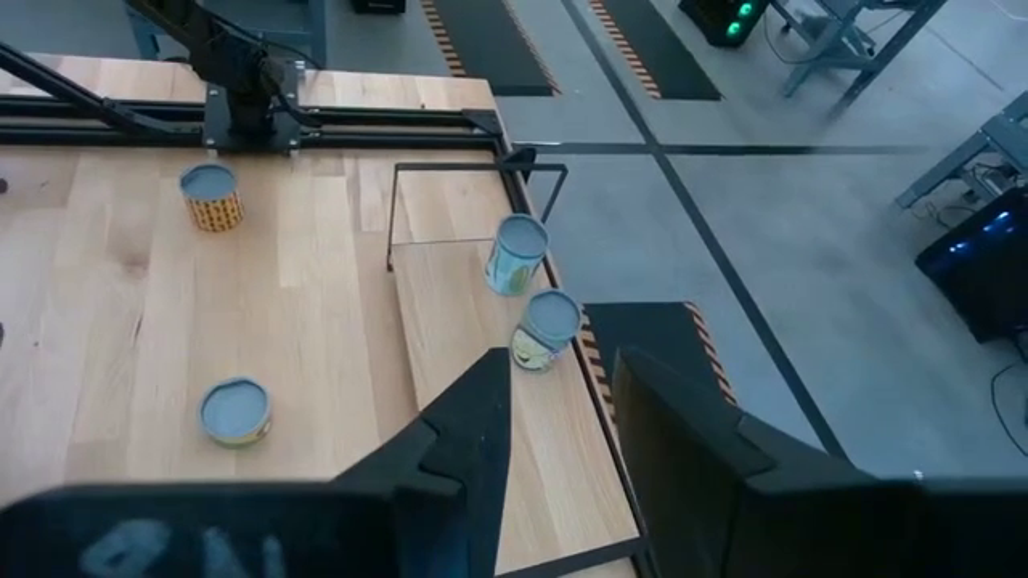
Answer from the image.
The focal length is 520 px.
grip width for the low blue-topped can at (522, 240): 5.4 centimeters
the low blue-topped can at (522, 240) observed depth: 61.5 centimeters
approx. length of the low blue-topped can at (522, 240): 10.2 centimeters
